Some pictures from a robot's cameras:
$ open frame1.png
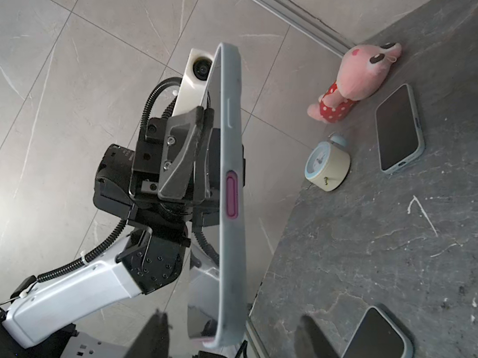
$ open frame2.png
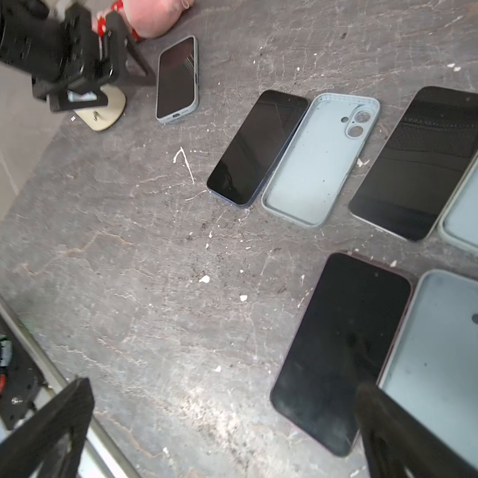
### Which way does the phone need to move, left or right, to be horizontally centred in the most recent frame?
left

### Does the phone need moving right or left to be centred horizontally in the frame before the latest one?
left

